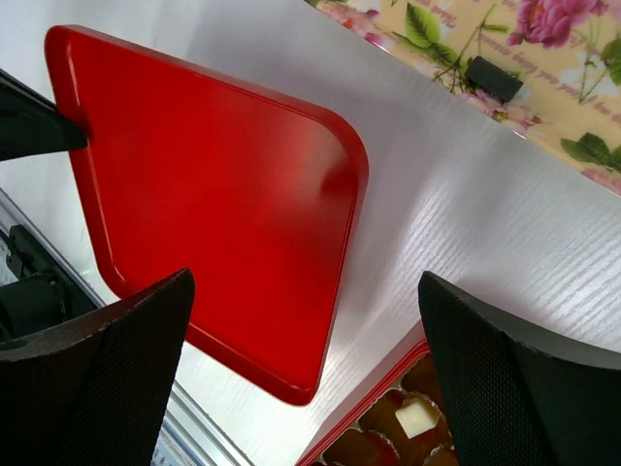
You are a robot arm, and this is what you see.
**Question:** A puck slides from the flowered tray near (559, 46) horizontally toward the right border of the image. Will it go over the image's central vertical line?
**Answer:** no

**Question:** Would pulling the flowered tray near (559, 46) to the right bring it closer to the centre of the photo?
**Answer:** no

